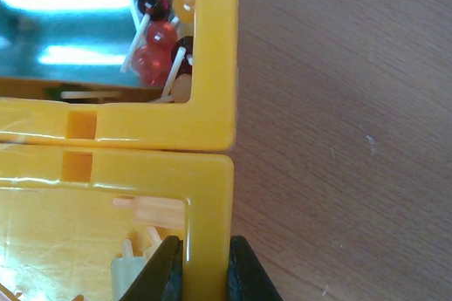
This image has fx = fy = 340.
Horizontally, the yellow bin located at (23, 217) is offset from the gripper to the left.
Along the tool axis, the shiny scoop located at (24, 3) sits beyond the tool tip by sixty-nine millimetres.
Moving straight along its axis, the tool tip reaches the level of the yellow bin located at (23, 217) after forty-seven millimetres.
In the eye-in-hand camera, the up/down gap between the gripper's aim and the shiny scoop located at (24, 3) is sixty millimetres up.
The side-to-side move that centers the gripper on the shiny scoop located at (24, 3) is seventy-two millimetres left.
